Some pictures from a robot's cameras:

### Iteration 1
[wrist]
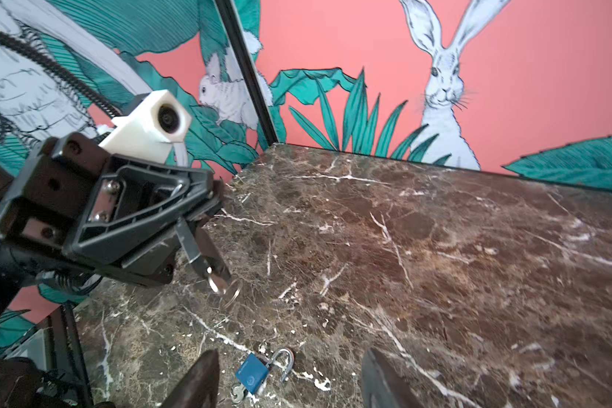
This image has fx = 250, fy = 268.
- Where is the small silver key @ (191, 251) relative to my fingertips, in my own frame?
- left by 4.7 centimeters, up by 1.7 centimeters, forward by 4.5 centimeters

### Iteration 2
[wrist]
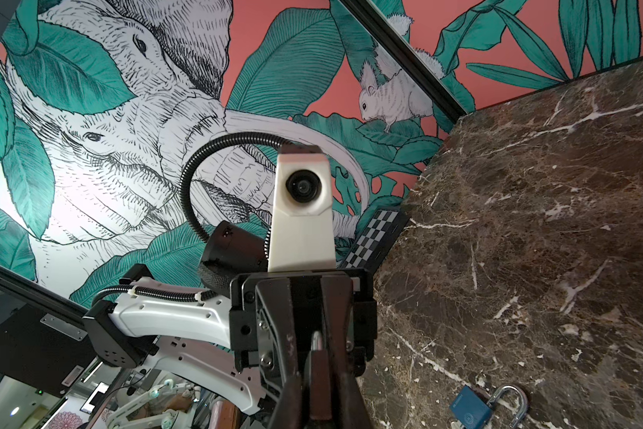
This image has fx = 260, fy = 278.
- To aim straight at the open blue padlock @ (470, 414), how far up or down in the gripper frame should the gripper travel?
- down by 21.5 centimeters
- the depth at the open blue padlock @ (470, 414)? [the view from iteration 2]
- 30.0 centimeters
